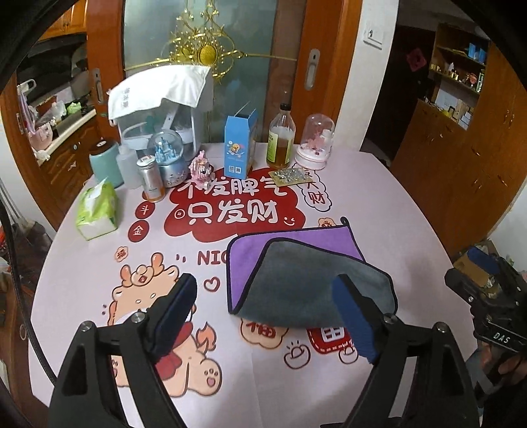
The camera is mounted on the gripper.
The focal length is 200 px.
Is the tissue pack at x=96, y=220 farther from the camera or closer to it than the snow globe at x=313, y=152?
Answer: closer
Taking the oil bottle as the reference, is the tissue pack closer or farther from the camera's point of view?
Answer: closer
Which direction on screen, down or up, brings the tissue pack to the snow globe?
Answer: up
Direction check: does moving the teal canister to the oil bottle mean going left or right in the image?
Answer: right
versus the teal canister, is the snow globe farther or closer in camera depth?
Answer: farther
Which direction, right or left, would a robot push the snow globe to get it to the teal canister?
Answer: left
For the oil bottle, the stationary target, which direction must the tissue pack be moved horizontally in the image?
Answer: right
Can you tell me if the blue carton at x=240, y=126 is right or left of the teal canister in this shot?
Answer: right
